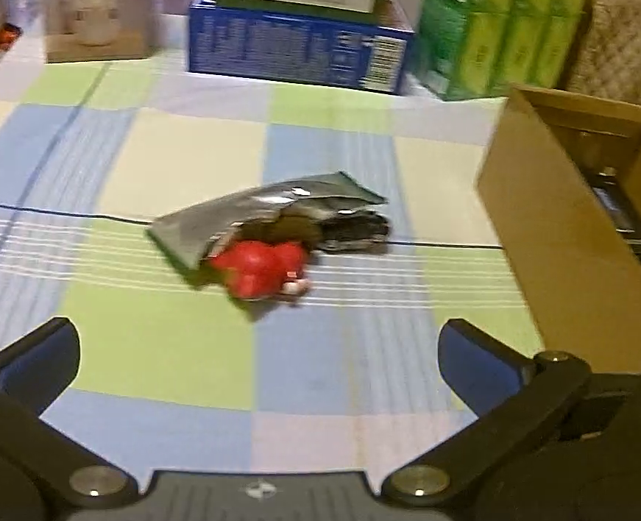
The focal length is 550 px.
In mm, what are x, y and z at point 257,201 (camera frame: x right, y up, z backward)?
(-50, 46, -435)

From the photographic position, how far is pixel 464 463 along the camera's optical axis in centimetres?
6.9

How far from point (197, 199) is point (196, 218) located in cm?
6.6

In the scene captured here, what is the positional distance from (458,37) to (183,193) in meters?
0.408

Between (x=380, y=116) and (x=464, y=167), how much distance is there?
0.404 feet

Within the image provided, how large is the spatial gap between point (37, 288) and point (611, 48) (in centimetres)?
91.6

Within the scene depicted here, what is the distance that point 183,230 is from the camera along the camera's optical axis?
1.412 ft

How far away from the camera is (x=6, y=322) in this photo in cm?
36.1

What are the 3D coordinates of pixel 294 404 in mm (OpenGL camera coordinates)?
(-17, -99, -371)

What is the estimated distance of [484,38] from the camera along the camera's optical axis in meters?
0.665

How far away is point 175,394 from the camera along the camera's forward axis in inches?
14.04

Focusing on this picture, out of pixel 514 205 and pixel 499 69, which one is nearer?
pixel 514 205

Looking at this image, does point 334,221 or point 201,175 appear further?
point 201,175

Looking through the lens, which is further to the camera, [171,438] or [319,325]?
[319,325]

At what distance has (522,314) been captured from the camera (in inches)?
18.39

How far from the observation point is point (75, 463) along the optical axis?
64mm

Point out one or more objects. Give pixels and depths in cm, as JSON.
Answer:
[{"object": "red toy", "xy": [257, 273], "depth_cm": 40.1}, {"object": "box", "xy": [555, 232], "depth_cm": 43.0}, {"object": "table cloth", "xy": [165, 137], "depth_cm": 55.0}, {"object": "crinkly foil pouch", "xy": [268, 207], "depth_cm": 43.1}]

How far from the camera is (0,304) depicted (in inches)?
14.60
